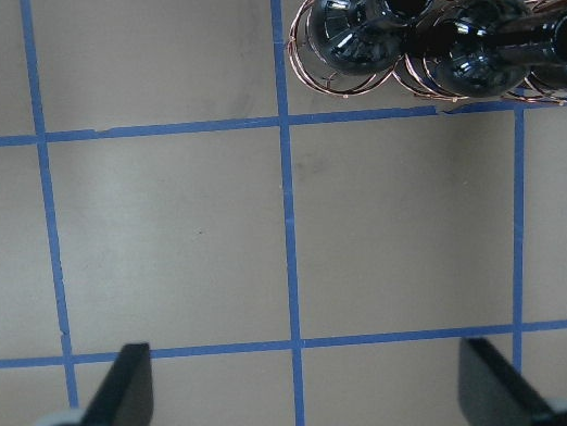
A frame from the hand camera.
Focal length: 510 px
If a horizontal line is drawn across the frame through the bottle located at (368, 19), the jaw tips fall below it.
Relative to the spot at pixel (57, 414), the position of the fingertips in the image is higher.
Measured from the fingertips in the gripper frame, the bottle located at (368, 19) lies 48 millimeters to the right, 126 millimeters up and 144 millimeters forward.
